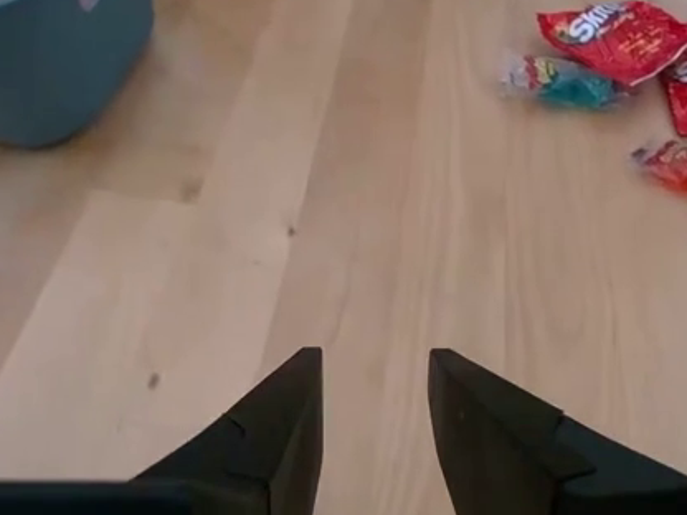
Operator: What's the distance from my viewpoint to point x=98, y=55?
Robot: 9.5 inches
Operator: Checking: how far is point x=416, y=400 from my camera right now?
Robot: 7.9 inches
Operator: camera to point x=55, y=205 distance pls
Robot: 9.3 inches
